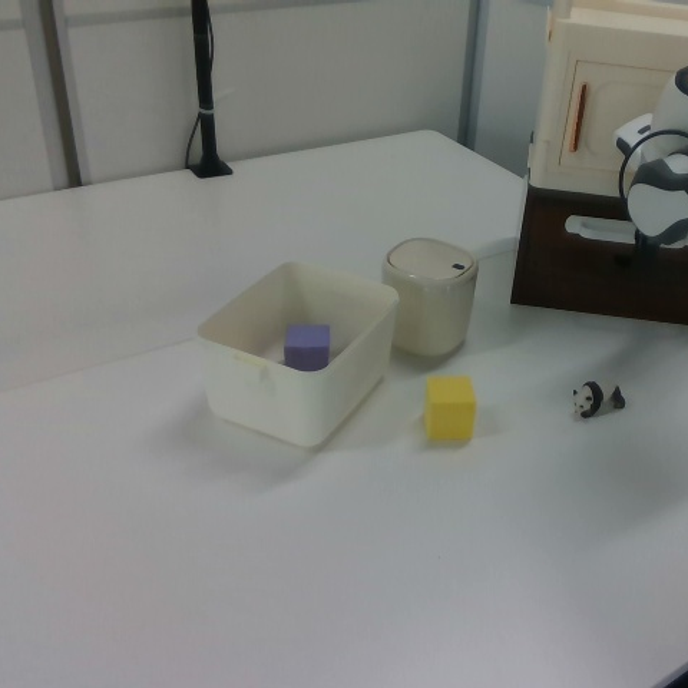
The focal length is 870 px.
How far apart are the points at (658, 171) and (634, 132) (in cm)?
19.4
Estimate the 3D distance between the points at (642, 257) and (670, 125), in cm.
24.9
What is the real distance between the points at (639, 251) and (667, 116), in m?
0.235
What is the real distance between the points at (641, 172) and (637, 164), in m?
0.145
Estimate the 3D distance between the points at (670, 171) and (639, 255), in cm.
26.2
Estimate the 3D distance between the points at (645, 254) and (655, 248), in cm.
2.0
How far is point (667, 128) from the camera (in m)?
1.062
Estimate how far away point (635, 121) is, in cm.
118.8
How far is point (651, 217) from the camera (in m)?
1.015
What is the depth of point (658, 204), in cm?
99.8
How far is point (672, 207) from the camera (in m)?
0.984
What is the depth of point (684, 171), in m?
0.985
